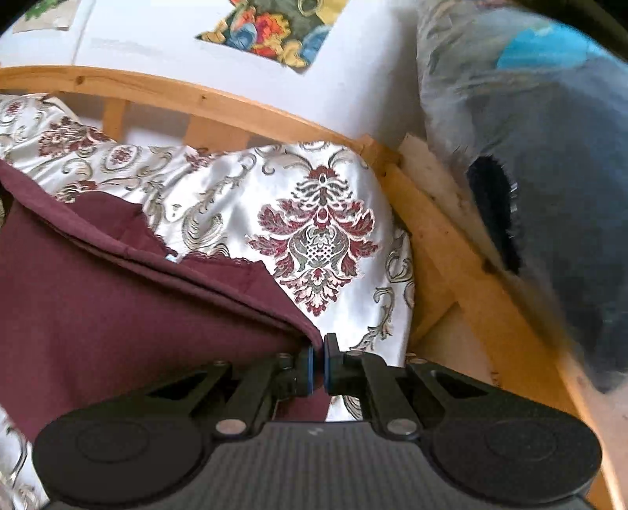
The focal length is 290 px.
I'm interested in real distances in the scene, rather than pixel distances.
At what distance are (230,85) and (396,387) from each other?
0.583 meters

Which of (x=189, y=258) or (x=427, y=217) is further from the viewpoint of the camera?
(x=427, y=217)

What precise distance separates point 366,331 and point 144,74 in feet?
1.846

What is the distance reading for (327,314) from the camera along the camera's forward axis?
331mm

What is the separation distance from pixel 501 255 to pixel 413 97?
47.1 centimetres

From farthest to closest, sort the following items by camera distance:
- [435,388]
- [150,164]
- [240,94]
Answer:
[240,94]
[150,164]
[435,388]

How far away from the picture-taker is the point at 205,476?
0.039 meters

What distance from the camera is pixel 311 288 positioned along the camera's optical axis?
33.5cm

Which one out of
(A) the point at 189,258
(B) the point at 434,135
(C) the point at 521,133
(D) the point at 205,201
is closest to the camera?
(C) the point at 521,133

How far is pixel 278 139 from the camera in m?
0.480

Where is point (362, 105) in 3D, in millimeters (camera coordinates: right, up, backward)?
(90, 341, -517)

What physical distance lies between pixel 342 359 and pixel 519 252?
0.527 ft

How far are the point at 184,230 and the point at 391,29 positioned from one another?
53.7 cm

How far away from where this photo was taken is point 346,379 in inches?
3.77

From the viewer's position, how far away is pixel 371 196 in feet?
1.299

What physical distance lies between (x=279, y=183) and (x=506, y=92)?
0.296 m

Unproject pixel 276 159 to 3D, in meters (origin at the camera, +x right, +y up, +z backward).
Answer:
(-0.061, 0.167, -0.404)

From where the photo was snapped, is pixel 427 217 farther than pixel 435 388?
Yes

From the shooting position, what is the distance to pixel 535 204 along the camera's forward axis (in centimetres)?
15.4

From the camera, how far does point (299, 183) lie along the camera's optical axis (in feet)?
1.234

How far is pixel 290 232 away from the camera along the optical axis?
1.129 ft

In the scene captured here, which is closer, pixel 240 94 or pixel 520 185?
pixel 520 185

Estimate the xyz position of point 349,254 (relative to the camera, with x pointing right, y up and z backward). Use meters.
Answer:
(0.040, 0.024, -0.364)
